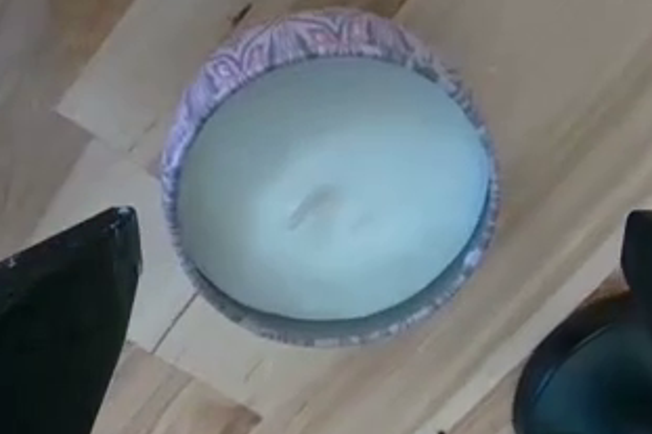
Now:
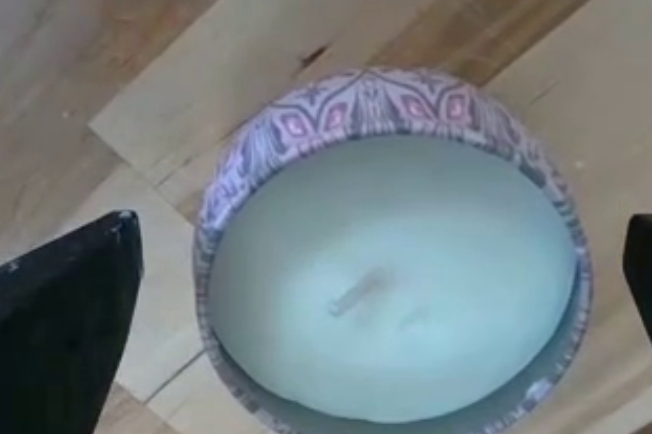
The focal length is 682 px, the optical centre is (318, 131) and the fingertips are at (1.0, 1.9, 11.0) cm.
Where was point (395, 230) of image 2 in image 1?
[331, 144]
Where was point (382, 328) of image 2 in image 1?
[337, 234]
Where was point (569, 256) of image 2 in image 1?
[474, 138]
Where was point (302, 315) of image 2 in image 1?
[264, 234]
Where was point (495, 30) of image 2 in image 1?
out of view
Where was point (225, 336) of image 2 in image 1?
[201, 263]
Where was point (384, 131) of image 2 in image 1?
[296, 58]
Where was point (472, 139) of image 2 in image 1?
[370, 52]
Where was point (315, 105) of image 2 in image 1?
[238, 51]
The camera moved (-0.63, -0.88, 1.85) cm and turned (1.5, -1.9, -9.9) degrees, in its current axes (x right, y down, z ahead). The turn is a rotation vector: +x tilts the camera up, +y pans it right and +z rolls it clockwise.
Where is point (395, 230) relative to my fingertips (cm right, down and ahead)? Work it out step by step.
Same point in image 1: (331, 144)
Lens distortion: small
Corrected for the turn = (331, 144) rotated by (-1.5, 1.9, 9.9) degrees = (350, 166)
Parallax in y = 166 - 230 = -64 px
Pixels from centre = 166 - 131 = 35 px
Depth = (focal length * move down - pixels from centre * move ahead) / parallax = (682 * (-0.88) - 35 * 1.85) / (-64) = (-600.16 - 64.75) / (-64) = -664.91 / (-64) = 10.4 cm
Right of the camera = (x - centre x) * depth / focal length = (395 - 318) * 10.4 / 682 = 1.2 cm
Down from the camera = (y - centre y) * depth / focal length = (230 - 131) * 10.4 / 682 = 1.5 cm
Offset = (right, down, depth) - fingertips = (1.2, 1.5, 10.4) - (1.0, 1.9, 11.0) = (0.2, -0.4, -0.6) cm
Would closing now pinch that exact spot? yes
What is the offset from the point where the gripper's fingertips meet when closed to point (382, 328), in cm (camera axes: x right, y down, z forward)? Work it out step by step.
Same point in image 1: (337, 234)
Lens distortion: small
Corrected for the turn = (337, 234) rotated by (-1.5, 1.9, 9.9) degrees = (340, 256)
Parallax in y = 256 - 328 = -72 px
Pixels from centre = 256 - 131 = 125 px
Depth = (focal length * move down - pixels from centre * move ahead) / parallax = (682 * (-0.88) - 125 * 1.85) / (-72) = (-600.16 - 231.25) / (-72) = -831.41 / (-72) = 11.5 cm
Right of the camera = (x - centre x) * depth / focal length = (382 - 318) * 11.5 / 682 = 1.1 cm
Down from the camera = (y - centre y) * depth / focal length = (328 - 131) * 11.5 / 682 = 3.3 cm
Offset = (right, down, depth) - fingertips = (1.1, 3.3, 11.5) - (1.0, 1.9, 11.0) = (0.1, 1.4, 0.5) cm
Would closing now pinch that exact spot? maybe
